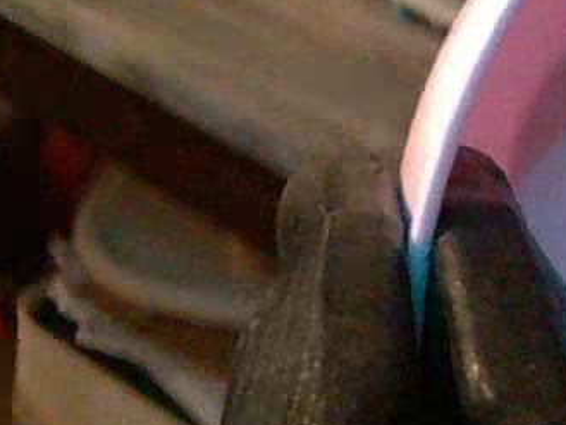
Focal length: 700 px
From the camera's viewpoint, is the point at (93, 422) closer in than the point at (511, 341)? True or false? Answer: false
So how far away from us is the point at (301, 257) in this picture? Answer: approx. 6.8 cm
From where the camera stands, is the point at (190, 50) or the point at (489, 33) closer? Answer: the point at (489, 33)
between the point at (329, 258) and the point at (100, 55) which is further from camera Answer: the point at (100, 55)
